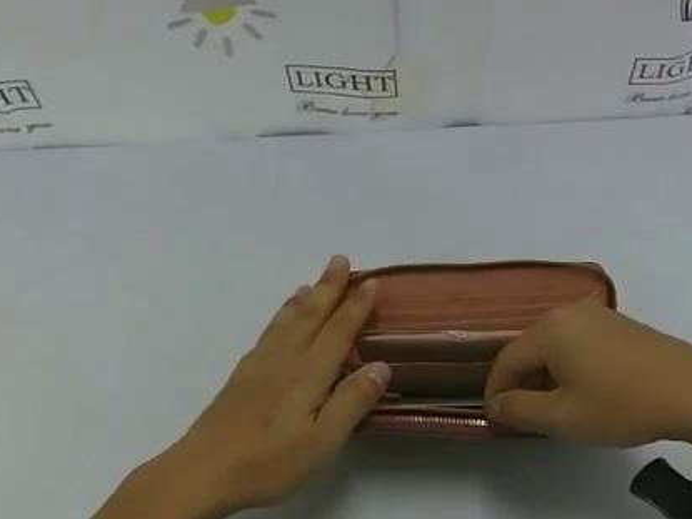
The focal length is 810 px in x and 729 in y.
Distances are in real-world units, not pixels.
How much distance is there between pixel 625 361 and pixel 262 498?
0.19 m

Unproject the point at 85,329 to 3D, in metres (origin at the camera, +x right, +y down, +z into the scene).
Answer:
(-0.188, 0.057, 0.631)

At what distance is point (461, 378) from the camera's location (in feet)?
1.61

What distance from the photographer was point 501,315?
0.51 m

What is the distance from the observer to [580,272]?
520mm

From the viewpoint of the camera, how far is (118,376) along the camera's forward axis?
597mm

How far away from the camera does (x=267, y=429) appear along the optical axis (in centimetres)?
42.2

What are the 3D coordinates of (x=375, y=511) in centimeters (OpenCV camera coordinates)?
(1.9, 17.3, 50.3)

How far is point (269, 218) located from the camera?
68.9 cm

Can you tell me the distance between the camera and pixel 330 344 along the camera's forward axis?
0.47m

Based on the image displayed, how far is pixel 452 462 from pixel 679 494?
0.520ft

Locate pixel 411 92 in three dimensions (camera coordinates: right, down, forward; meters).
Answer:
(0.056, -0.155, 0.686)

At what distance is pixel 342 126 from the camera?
2.404ft

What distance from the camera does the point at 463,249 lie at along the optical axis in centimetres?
62.8
